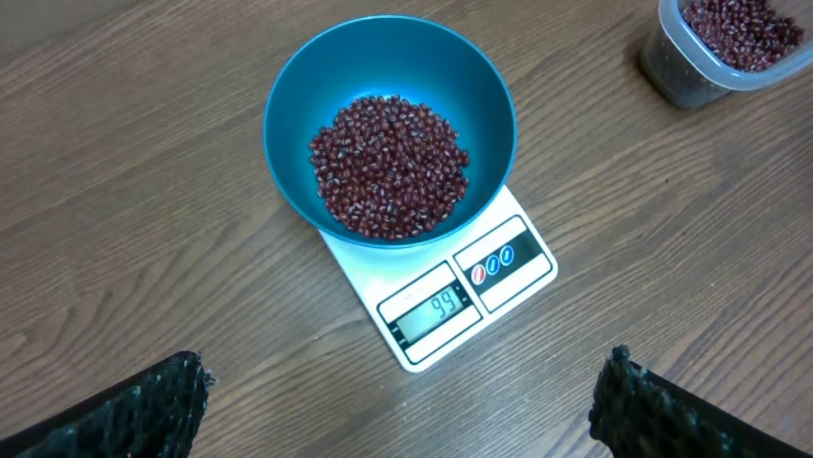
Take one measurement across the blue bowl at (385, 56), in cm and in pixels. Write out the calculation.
Actual size ≈ 16.7 cm
Edge pixels: (263, 131), (517, 131)
Apparent size = 517 − 263 = 254 px
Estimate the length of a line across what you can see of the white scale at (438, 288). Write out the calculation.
Actual size ≈ 15.1 cm
Edge pixels: (365, 306), (522, 211)
Apparent size = √((522 − 365)² + (306 − 211)²) = 184 px
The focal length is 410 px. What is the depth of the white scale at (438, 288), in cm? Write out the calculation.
Distance from the camera = focal length × actual size / apparent size = 410 × 15.1 / 184 = 33.6 cm
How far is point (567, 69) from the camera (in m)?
0.410
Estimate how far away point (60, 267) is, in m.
0.339
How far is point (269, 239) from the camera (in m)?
0.353
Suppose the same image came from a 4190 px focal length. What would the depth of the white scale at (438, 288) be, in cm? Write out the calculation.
Distance from the camera = focal length × actual size / apparent size = 4190 × 15.1 / 184 = 343.9 cm
